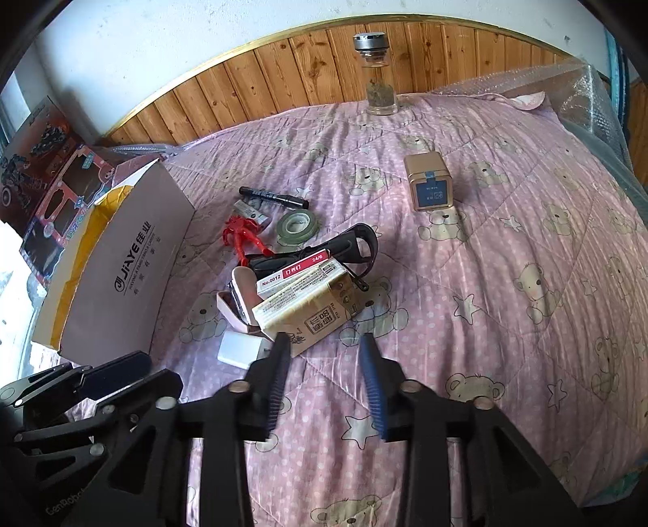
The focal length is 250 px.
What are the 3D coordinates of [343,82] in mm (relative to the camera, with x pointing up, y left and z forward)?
(482, -48, 486)

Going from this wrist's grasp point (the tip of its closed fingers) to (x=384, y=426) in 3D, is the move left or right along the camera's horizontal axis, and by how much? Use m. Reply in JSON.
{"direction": "right", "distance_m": 0.018}

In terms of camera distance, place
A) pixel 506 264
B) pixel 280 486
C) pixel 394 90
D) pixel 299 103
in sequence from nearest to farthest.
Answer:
pixel 280 486
pixel 506 264
pixel 394 90
pixel 299 103

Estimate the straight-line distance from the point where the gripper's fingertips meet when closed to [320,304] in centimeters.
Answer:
5.4

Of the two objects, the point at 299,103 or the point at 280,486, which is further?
the point at 299,103

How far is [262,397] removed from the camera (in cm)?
7.6

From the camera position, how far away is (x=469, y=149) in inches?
12.24

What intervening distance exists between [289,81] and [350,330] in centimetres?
61.9

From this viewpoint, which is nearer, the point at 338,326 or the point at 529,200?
the point at 338,326

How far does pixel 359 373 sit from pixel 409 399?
0.12m

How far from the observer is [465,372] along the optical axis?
16.1 cm

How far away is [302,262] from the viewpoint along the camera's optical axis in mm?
206

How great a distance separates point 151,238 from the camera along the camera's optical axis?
0.28m

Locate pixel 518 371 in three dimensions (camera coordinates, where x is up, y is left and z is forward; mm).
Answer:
(-78, -158, 145)

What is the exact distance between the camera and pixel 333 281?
0.583ft

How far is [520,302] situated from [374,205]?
0.19 m

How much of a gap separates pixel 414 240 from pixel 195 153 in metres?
0.64

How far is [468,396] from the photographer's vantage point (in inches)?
5.93

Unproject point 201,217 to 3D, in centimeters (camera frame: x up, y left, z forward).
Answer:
(9.3, 20.0, 36.6)

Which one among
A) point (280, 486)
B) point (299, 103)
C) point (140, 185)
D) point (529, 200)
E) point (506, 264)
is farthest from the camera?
point (299, 103)

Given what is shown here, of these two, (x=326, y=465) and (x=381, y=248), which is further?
(x=381, y=248)

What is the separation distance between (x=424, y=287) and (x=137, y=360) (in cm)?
23.5

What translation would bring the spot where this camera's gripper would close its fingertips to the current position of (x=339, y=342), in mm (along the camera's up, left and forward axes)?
(-20, -12, 75)

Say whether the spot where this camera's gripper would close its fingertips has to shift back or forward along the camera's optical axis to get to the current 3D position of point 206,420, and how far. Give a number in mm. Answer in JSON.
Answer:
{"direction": "back", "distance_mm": 70}

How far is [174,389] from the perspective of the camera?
0.11 meters

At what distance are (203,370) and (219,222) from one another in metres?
0.22

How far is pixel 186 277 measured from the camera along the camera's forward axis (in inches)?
11.68
